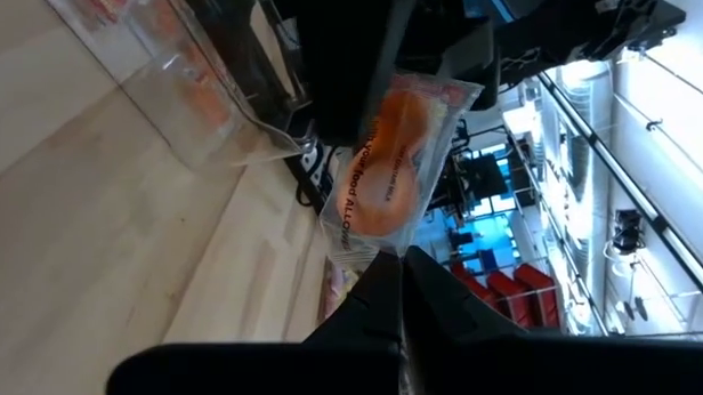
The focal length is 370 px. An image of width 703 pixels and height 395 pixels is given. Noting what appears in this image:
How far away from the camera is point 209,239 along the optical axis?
328 millimetres

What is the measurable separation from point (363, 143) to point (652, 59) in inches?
178.60

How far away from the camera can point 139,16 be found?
0.31 meters

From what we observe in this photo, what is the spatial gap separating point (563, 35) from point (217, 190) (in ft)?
1.24

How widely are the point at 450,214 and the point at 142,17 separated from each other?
15.359 ft

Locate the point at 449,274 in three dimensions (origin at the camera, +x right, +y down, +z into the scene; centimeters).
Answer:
(2.2, 1.7, 8.4)

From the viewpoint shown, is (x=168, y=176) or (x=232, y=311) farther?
(x=232, y=311)

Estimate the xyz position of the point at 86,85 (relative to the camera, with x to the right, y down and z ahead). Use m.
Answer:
(-0.180, -0.076, 0.251)

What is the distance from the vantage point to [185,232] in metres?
0.30

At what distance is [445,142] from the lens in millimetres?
103

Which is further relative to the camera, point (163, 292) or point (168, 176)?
point (168, 176)

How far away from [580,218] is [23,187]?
17.216 feet

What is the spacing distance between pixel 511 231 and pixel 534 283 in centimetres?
104.4

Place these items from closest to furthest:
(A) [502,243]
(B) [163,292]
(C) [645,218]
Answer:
(B) [163,292]
(C) [645,218]
(A) [502,243]

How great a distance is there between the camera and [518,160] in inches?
185.90

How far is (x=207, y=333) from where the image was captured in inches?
11.75

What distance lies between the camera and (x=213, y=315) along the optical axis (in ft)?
1.02

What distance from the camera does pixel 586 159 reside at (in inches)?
172.05

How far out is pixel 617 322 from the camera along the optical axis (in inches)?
165.49

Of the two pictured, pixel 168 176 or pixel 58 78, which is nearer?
pixel 58 78

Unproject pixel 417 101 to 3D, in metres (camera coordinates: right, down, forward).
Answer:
(0.019, -0.028, 0.106)

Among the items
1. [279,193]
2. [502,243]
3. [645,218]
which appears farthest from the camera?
[502,243]

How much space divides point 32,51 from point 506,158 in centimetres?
502.7
